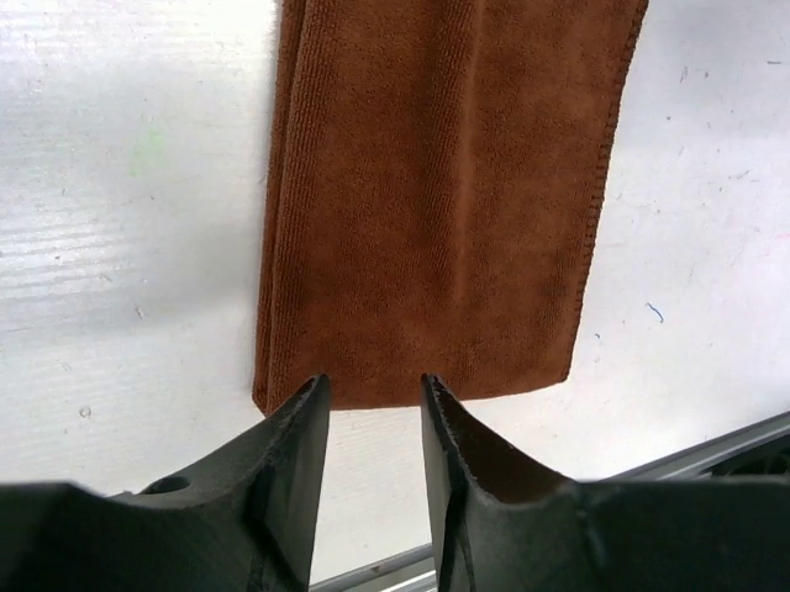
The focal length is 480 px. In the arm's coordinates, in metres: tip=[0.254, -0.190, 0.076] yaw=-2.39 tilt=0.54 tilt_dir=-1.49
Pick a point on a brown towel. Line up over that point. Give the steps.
Brown towel: at (442, 135)
Spot straight below the gripper: (331, 305)
Error right in the image ≈ 0.045 m
Error up in the image ≈ 0.066 m
Image right, in the arm's axes = (cos(yaw), sin(yaw)) = (cos(-2.39), sin(-2.39)) = (-0.731, -0.683)
Image up, in the arm's axes = (-sin(yaw), cos(yaw)) = (0.683, -0.731)
Move = error right · image right + error up · image up = 0.045 · (-0.731, -0.683) + 0.066 · (0.683, -0.731) = (0.012, -0.079) m
New position = tip + move = (0.254, -0.190) + (0.012, -0.079) = (0.266, -0.269) m
Length of the move = √(0.012² + (-0.079)²) = 0.080 m
Lined up before moving (within 0.02 m)? 0.080 ≥ 0.02, so no
